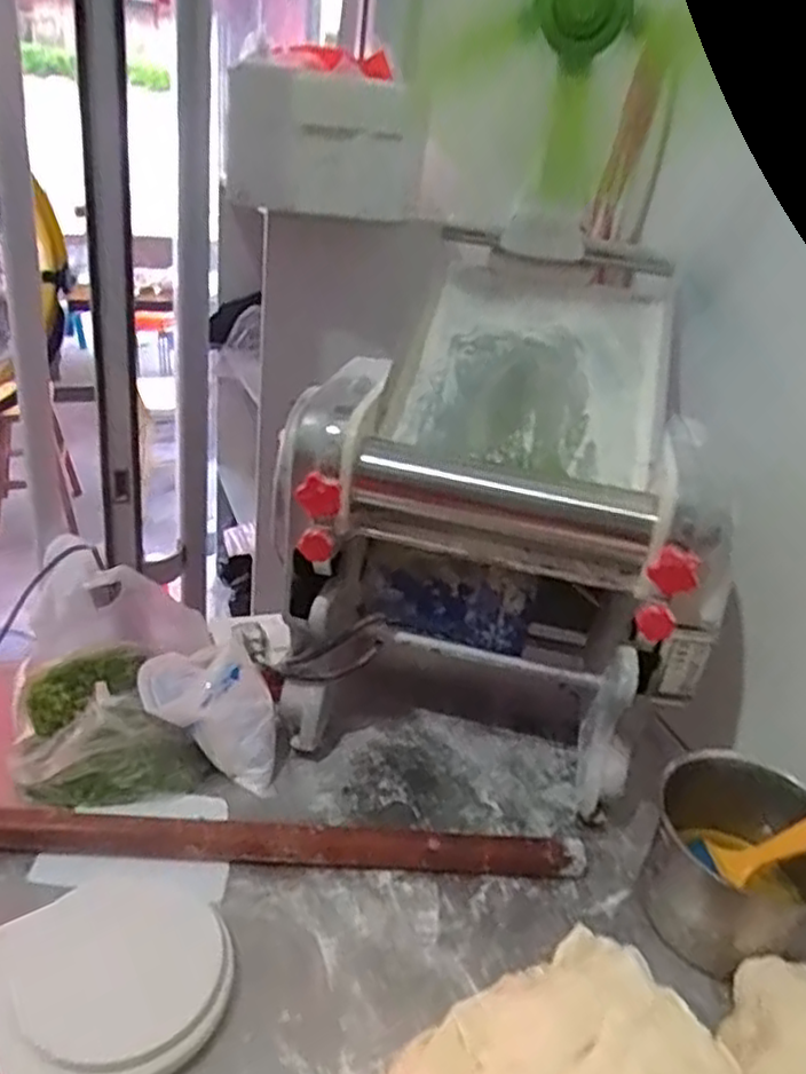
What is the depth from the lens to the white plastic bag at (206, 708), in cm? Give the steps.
Edge pixels: (142, 665), (273, 774)
Real size across the view ≈ 15.8 cm
Size in pixels = √((273 − 142)² + (774 − 665)²) = 170 px
Focal length ≈ 800 px
Depth = focal length × real size / size in pixels = 800 × 15.8 / 170 = 74.4 cm
